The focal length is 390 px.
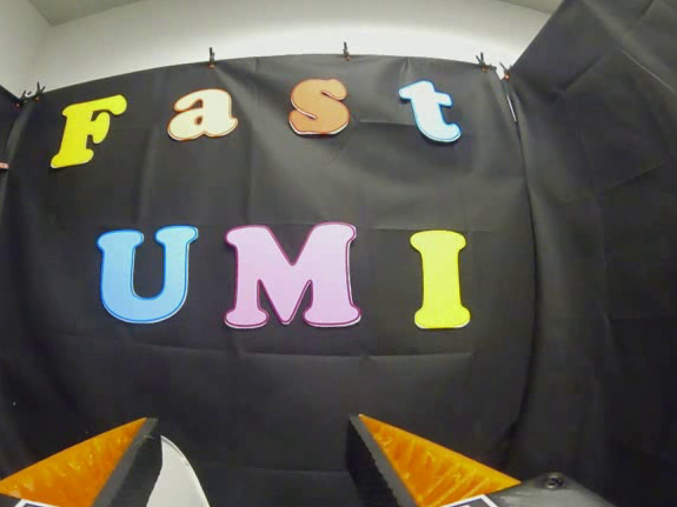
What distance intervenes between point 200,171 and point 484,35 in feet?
5.426

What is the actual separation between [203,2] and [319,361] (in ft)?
6.919

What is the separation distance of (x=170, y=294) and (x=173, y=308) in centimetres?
4.6

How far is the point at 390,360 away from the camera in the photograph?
96.8 cm

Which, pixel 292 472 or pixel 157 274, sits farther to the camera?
pixel 157 274

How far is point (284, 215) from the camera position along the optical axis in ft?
3.491

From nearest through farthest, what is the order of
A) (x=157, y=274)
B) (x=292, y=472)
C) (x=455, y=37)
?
1. (x=292, y=472)
2. (x=157, y=274)
3. (x=455, y=37)

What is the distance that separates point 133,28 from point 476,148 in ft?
5.907

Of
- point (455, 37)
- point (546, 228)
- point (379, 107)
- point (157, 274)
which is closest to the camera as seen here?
point (157, 274)

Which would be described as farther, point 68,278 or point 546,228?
point 546,228

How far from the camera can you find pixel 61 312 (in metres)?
0.908

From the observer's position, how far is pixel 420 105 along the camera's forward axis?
1.298m

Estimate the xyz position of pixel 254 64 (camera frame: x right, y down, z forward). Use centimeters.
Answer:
(-28.2, -84.7, 130.6)

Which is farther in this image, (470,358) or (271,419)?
(470,358)

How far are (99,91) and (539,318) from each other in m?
1.829

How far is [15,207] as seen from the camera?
994 mm

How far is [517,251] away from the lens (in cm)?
112.2

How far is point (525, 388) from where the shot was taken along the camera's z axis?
101.7 cm

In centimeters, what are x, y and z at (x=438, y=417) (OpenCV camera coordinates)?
(29.6, 50.1, 95.2)

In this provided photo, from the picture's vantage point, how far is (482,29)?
161.8 cm

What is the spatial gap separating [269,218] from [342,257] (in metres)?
0.237

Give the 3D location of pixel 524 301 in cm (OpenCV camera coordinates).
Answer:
(57.4, 15.7, 107.5)

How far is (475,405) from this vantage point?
978mm
